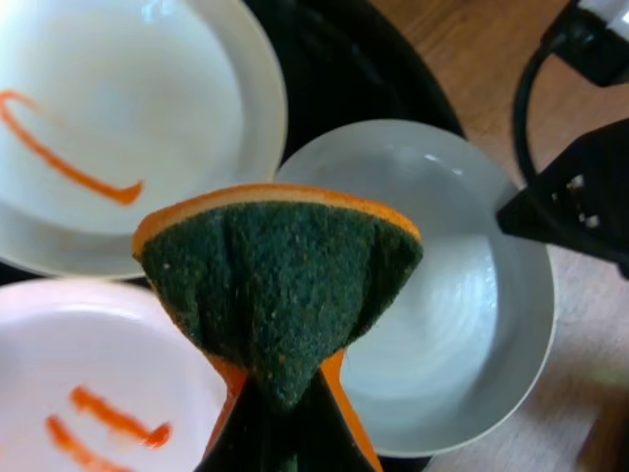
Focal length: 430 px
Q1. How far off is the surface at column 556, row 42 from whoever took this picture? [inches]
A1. Roughly 8.3 inches from the viewpoint.

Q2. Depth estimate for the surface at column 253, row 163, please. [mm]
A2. It's roughly 240 millimeters from the lens.

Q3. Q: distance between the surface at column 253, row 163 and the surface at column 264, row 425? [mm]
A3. 185 millimeters or so.

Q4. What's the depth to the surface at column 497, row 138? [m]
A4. Its depth is about 0.331 meters.

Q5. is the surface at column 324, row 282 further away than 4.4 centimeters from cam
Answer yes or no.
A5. Yes.

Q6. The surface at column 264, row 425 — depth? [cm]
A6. Depth: 7.3 centimeters.

